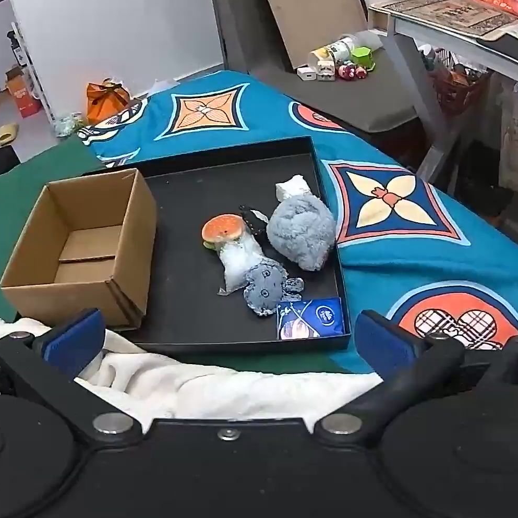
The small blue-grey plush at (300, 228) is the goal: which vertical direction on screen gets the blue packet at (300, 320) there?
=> Up.
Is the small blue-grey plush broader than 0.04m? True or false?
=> True.
